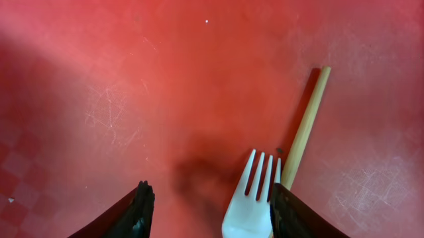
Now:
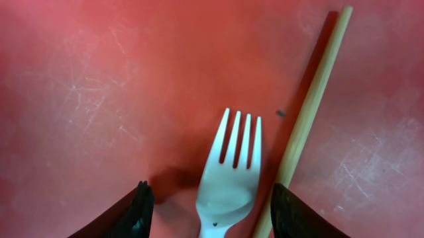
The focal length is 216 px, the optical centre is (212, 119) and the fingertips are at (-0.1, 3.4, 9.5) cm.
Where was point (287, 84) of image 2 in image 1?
[282, 126]
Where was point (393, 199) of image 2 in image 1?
[383, 228]
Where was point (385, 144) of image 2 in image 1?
[373, 178]
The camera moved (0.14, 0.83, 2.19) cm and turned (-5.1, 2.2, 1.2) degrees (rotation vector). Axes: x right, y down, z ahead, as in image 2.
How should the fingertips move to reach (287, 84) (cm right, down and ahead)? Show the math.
Match in image 1: (282, 126)
Lens distortion: small
Without the rotation = (282, 126) rotated by (5.1, -2.2, -1.2) degrees = (273, 105)
Parallax in y = 105 − 84 = 21 px
Pixels from centre = 105 − 119 = -14 px
Depth = (focal length × move down − pixels from centre × move ahead) ÷ parallax = (216 × 0.83 − (-14) × 2.19) ÷ 21 = (179.28 − (-30.66)) ÷ 21 = 209.94 ÷ 21 = 10.0 cm
Right of the camera = (x − centre x) × depth ÷ focal length = (287 − 212) × 10.0 ÷ 216 = 3.5 cm
Down from the camera = (y − centre y) × depth ÷ focal length = (84 − 119) × 10.0 ÷ 216 = -1.6 cm
From the fingertips = (right, down, depth) − fingertips = (3.5, -1.6, 10.0) − (-0.1, 3.4, 9.5) = (3.6, -5.0, 0.5) cm
Between the fingers? no
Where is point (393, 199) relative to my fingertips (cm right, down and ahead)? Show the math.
Match in image 1: (383, 228)
Lens distortion: small
Without the rotation = (383, 228) rotated by (5.1, -2.2, -1.2) degrees = (366, 199)
Parallax in x = 366 − 393 = -27 px
Pixels from centre = 366 − 212 = 154 px
Depth = (focal length × move right − pixels from centre × move ahead) ÷ parallax = (216 × 0.14 − 154 × 2.19) ÷ (-27) = (30.24 − 337.26) ÷ (-27) = -307.02 ÷ (-27) = 11.4 cm
Right of the camera ≈ 9.7 cm
Down from the camera ≈ 4.3 cm
From the fingertips = (right, down, depth) − fingertips = (9.7, 4.3, 11.4) − (-0.1, 3.4, 9.5) = (9.8, 0.9, 1.9) cm
Between the fingers? no
